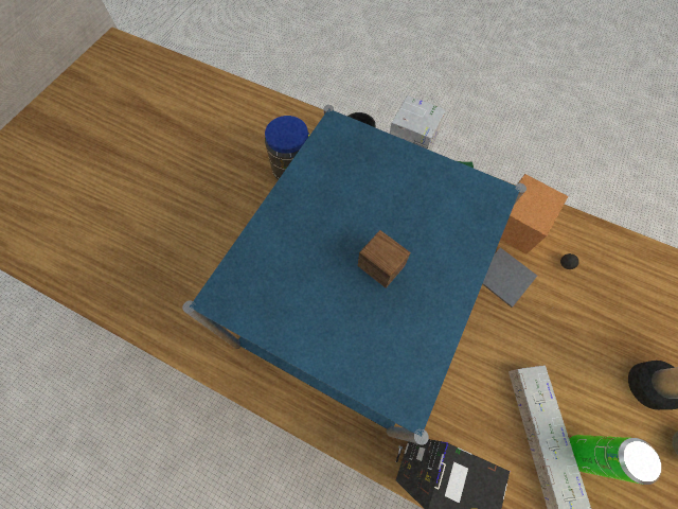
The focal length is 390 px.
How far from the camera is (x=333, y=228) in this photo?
495 mm

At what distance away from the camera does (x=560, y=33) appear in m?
1.889

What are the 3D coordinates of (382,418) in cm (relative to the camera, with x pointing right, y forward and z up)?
(7.1, 61.9, -26.3)

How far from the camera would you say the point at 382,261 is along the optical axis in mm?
429

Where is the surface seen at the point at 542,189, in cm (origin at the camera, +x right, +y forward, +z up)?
(37.6, 71.1, 12.0)

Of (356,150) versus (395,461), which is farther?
(395,461)

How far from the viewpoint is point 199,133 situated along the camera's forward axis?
2.823 feet

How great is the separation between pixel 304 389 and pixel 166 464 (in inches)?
30.52

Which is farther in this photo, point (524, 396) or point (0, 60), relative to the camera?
point (0, 60)

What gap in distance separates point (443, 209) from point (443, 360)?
194mm

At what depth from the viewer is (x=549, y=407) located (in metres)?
0.603

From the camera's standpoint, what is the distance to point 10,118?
0.868 m

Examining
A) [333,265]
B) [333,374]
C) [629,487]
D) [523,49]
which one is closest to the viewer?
[333,374]

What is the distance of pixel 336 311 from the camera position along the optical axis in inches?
17.79

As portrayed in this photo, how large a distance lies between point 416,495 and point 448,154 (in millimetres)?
1390

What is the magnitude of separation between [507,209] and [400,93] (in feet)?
4.545

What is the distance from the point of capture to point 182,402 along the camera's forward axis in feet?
3.961
